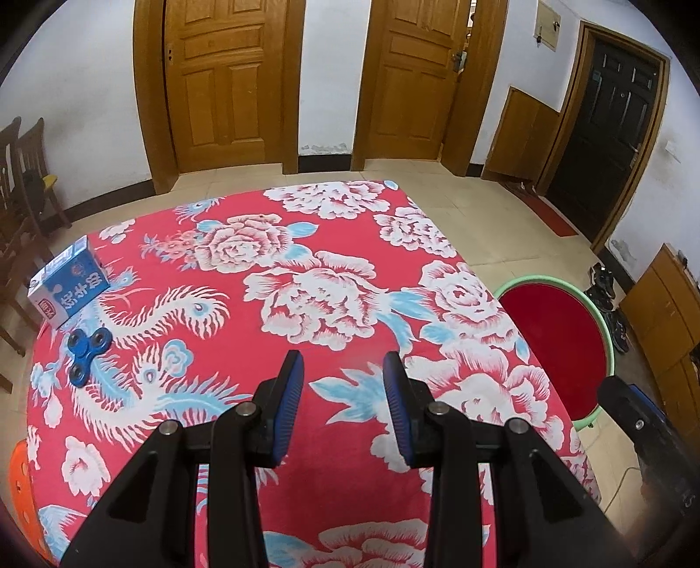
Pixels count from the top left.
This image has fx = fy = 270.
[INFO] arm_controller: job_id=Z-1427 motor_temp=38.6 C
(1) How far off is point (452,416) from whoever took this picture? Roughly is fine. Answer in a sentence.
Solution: The camera sees point (452,416) at a depth of 72mm.
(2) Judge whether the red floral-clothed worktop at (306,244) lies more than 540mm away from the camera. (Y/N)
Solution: N
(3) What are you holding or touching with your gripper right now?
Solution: My gripper is open and isn't holding or touching anything.
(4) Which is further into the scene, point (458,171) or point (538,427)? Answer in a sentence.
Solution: Between point (538,427) and point (458,171), the one that lies farther from the camera is point (458,171).
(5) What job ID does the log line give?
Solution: Z-1427
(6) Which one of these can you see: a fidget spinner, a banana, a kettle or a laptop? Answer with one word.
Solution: Spinner
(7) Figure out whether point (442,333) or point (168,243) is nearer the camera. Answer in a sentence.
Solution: Between point (168,243) and point (442,333), the one closer to the camera is point (442,333).
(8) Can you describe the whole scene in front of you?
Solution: I'm looking over a table covered with a red cloth patterned with large pale flowers and blue leaves, with a blue three-lobed spinner and a blue and white carton on its left side. Beyond it is a room with a tiled floor, white walls, two brown wooden doors and a dark door on the right. There are wooden chairs at the left, and a round red item with a green rim, some shoes and a wooden cabinet at the right.
